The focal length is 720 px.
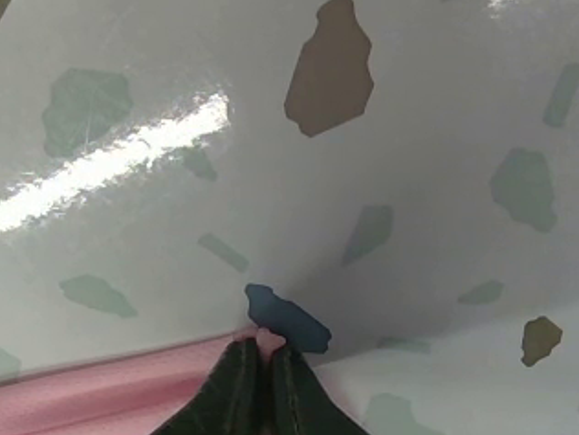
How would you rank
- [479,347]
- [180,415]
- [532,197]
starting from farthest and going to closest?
[479,347] > [532,197] > [180,415]

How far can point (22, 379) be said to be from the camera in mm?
161

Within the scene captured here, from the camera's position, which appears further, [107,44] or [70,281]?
[70,281]

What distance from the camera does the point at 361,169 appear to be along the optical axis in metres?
0.122

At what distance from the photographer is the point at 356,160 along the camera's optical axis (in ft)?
0.396

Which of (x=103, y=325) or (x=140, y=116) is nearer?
(x=140, y=116)

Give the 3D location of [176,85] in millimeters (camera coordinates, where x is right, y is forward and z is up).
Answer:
(-18, 116, 21)

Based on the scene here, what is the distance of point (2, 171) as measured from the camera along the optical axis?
0.422ft

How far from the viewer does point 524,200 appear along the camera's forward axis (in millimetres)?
122

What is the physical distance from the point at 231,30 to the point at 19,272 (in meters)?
0.068

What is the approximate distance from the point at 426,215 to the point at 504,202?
0.013 m

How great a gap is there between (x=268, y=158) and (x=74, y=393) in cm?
7.7

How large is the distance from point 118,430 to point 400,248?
8.2cm

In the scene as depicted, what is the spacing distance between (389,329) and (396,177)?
0.035 m

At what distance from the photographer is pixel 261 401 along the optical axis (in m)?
0.107

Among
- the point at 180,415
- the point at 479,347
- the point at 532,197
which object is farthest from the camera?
the point at 479,347

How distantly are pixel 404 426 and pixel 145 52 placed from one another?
9.7cm

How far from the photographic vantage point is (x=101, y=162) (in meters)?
0.126

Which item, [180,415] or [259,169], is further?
[259,169]

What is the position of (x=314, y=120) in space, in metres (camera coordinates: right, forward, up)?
(0.004, 0.117, 0.015)

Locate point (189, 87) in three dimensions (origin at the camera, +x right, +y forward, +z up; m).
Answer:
(-0.016, 0.116, 0.021)

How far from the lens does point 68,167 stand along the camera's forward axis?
0.417 ft

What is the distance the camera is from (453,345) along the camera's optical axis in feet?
0.467
